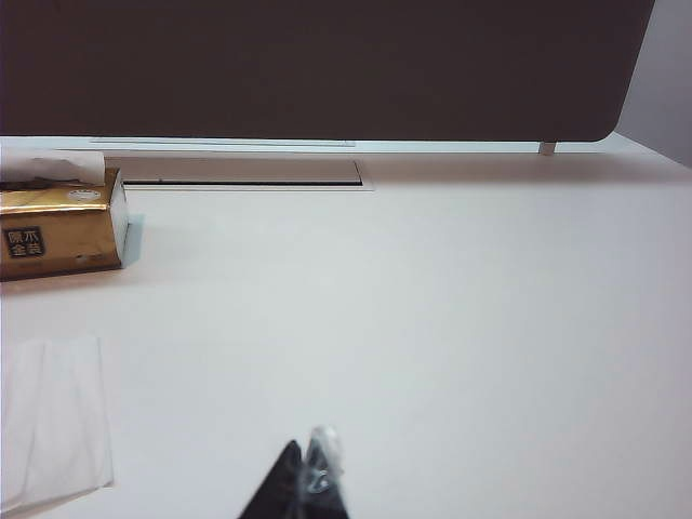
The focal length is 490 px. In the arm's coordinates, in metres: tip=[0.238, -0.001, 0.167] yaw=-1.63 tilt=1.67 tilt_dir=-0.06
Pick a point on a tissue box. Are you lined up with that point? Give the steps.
Tissue box: at (60, 231)
Going straight down, the gripper lands: below the picture
Offset right in the picture ~ -0.230 m
Offset up in the picture ~ 0.296 m
Picture right, in the arm's axes = (cos(yaw), sin(yaw)) = (cos(-1.63), sin(-1.63)) = (-0.059, -0.998)
Picture up, in the arm's axes = (-sin(yaw), cos(yaw)) = (0.998, -0.059)
Move = offset right * picture right + offset up * picture up = -0.230 * (-0.059, -0.998) + 0.296 * (0.998, -0.059) = (0.309, 0.212) m
Goal = tip + move = (0.238, -0.001) + (0.309, 0.212) = (0.547, 0.211) m
Length of the move = sqrt(0.309**2 + 0.212**2) = 0.375 m
Lined up (within 0.02 m)? 0.375 >= 0.02, so no
